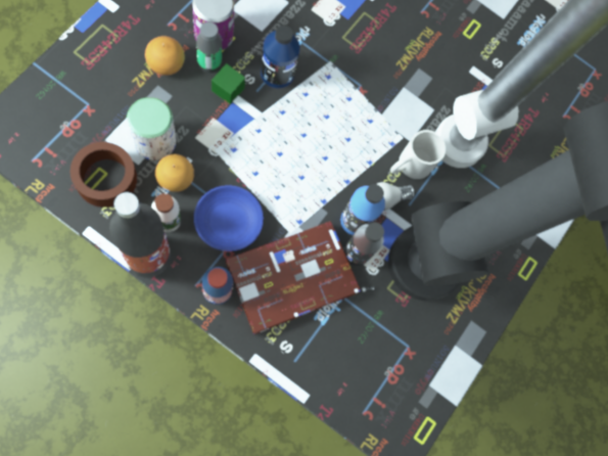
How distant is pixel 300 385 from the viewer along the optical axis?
1.171m

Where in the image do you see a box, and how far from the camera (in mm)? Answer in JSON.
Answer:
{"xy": [292, 277], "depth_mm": 1194}

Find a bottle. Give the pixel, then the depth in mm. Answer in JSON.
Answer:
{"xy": [139, 236], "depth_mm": 988}

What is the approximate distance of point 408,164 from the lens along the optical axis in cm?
126.5

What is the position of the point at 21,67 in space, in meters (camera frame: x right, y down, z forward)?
(-0.858, -0.487, 2.115)

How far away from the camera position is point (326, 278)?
1201mm

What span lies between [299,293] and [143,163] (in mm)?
370

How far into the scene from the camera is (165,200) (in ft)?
3.687

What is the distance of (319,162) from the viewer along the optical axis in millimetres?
1287

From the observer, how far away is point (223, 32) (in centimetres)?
126.1

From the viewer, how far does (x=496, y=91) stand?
3.551ft

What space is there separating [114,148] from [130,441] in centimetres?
98.5

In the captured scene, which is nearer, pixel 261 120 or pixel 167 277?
pixel 167 277

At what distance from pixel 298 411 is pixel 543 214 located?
1.232m

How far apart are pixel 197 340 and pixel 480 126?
1117mm

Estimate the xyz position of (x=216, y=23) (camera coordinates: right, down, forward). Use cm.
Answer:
(-15.7, -36.6, 122.4)

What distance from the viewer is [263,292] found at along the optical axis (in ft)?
3.874
